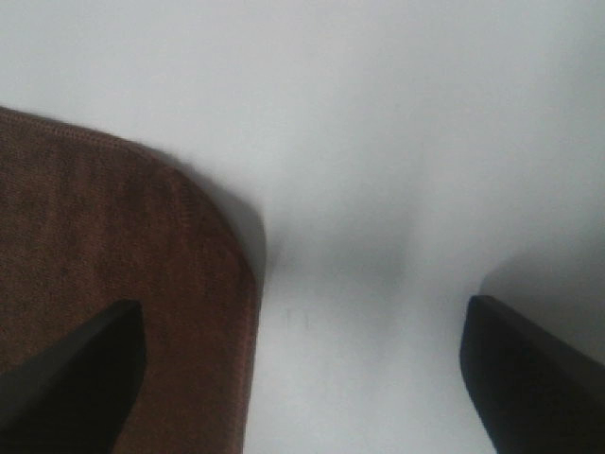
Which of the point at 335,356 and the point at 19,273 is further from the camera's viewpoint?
the point at 19,273

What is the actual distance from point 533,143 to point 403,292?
2.16 inches

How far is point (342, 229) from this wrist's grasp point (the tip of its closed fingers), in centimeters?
3.9

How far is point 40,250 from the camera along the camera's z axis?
194 millimetres

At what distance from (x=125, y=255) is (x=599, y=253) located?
0.152 metres

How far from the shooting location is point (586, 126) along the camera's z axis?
11.9cm

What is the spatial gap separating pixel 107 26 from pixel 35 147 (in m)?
0.057

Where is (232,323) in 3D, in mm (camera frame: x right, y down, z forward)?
(-24, 39, 162)

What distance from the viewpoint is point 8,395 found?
0.244 feet

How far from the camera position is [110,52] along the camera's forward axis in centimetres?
17.2

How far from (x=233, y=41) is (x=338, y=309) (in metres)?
0.093

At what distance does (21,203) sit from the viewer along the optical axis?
0.639ft

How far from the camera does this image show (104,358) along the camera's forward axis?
0.098 meters

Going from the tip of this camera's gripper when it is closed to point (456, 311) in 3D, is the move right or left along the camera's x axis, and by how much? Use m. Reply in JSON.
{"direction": "right", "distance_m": 0.044}

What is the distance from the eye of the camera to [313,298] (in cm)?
15.4

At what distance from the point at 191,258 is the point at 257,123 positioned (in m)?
0.052

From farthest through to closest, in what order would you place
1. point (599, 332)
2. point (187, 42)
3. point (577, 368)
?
point (187, 42) → point (599, 332) → point (577, 368)

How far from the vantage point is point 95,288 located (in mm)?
185

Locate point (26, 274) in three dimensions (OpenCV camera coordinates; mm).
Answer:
(-115, 27, 199)

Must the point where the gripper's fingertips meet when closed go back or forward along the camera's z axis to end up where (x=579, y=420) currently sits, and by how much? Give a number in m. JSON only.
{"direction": "back", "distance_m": 0.045}

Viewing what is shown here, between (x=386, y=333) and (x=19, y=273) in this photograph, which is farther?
(x=19, y=273)

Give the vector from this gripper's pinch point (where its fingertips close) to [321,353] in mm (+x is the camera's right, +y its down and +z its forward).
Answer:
(6, 16, 35)

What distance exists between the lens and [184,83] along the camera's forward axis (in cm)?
16.1

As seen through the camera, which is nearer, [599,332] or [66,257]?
[599,332]

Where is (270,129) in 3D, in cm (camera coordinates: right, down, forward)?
(-1.0, -2.6, 15.2)

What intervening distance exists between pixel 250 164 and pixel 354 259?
4.7 centimetres

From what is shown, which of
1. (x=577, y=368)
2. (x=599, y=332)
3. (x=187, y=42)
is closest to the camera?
(x=577, y=368)
